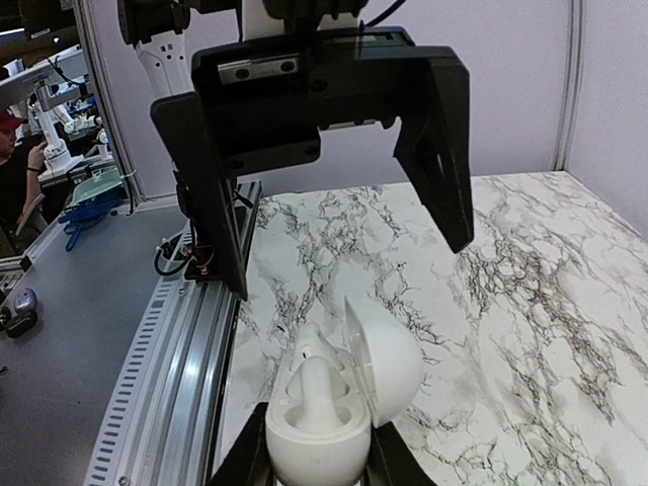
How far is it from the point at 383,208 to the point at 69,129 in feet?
3.654

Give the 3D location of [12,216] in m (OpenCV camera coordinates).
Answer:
(-1.434, -0.118, 1.220)

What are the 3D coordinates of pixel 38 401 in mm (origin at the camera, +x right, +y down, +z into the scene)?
(-354, 205, 316)

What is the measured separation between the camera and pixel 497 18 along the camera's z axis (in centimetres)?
53.8

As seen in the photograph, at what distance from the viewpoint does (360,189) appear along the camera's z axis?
0.666 meters

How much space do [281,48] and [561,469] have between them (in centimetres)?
37.6

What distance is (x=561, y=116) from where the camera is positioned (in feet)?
2.150

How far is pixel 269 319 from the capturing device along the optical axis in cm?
41.3

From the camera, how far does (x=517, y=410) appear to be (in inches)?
10.65

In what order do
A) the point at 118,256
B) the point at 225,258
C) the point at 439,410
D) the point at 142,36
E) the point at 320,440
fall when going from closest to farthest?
the point at 320,440 → the point at 225,258 → the point at 439,410 → the point at 142,36 → the point at 118,256

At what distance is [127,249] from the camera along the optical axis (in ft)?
1.915

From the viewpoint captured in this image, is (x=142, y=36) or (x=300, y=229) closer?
(x=142, y=36)

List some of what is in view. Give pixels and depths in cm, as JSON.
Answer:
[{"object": "buds", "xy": [322, 390], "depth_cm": 7.2}, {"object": "case", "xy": [314, 451], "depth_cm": 6.0}, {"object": "lid", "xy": [390, 366], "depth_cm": 7.0}]

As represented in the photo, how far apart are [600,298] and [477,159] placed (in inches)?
17.48

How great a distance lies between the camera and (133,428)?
295 mm

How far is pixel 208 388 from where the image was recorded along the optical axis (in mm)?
338

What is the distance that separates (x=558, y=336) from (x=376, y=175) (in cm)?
49.4

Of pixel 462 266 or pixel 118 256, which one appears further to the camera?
pixel 118 256
